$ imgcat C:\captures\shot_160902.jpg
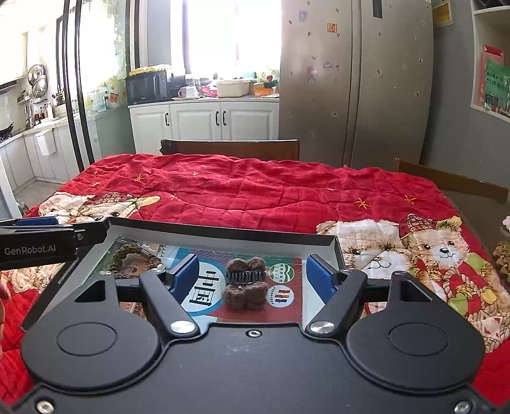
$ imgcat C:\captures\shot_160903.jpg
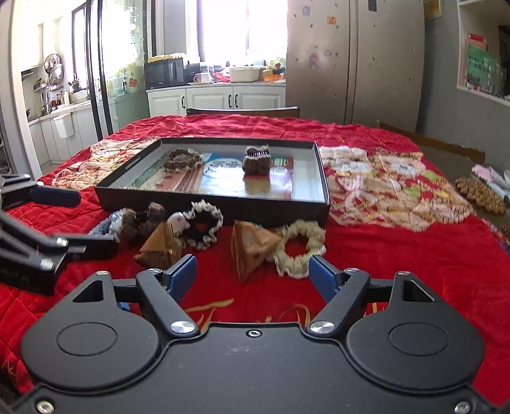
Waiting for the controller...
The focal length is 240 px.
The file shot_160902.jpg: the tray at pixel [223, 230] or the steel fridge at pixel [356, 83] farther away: the steel fridge
